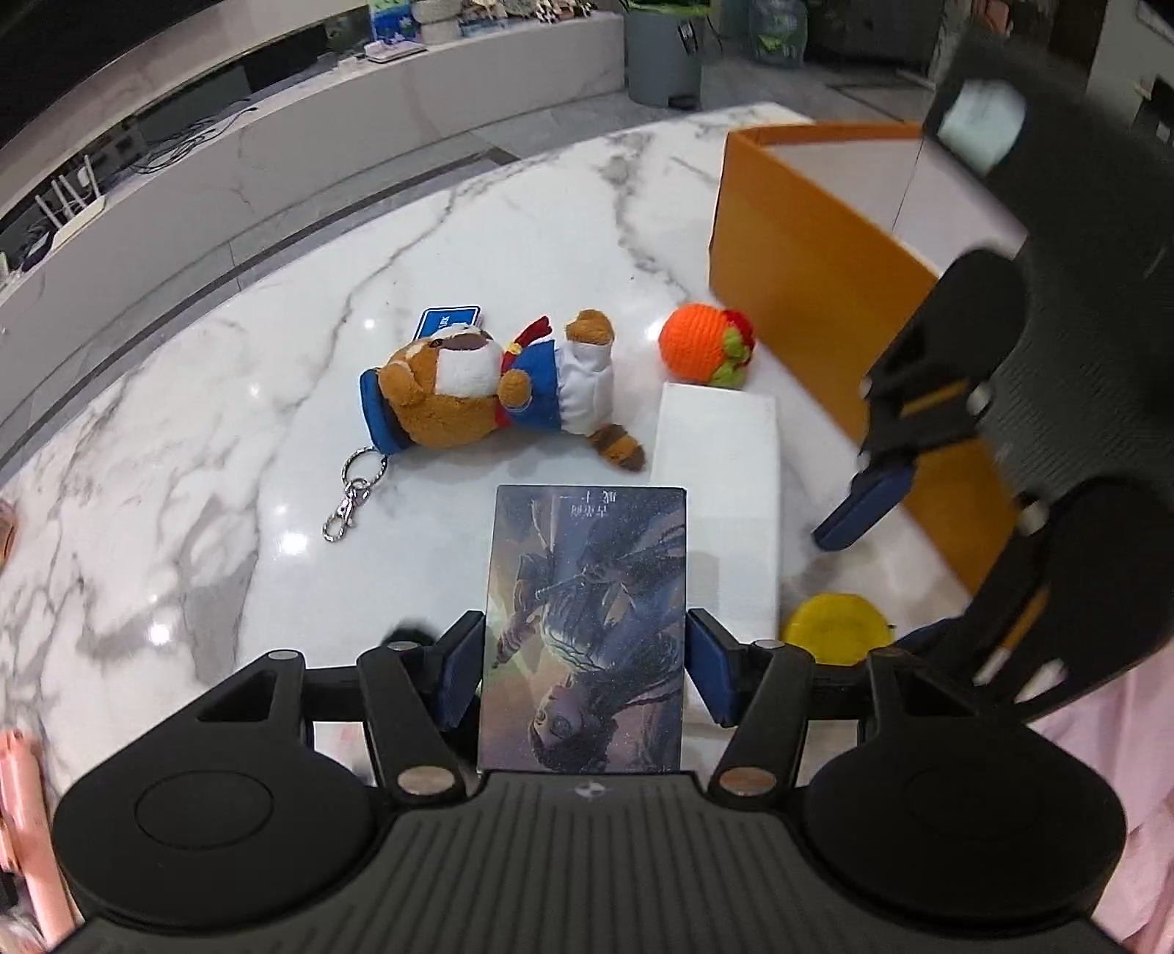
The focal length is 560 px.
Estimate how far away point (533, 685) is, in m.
0.12
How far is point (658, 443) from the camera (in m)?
0.24
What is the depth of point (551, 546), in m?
0.13
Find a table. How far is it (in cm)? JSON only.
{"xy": [219, 470], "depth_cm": 27.6}
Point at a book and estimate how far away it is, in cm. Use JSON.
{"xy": [587, 624], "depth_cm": 12.5}
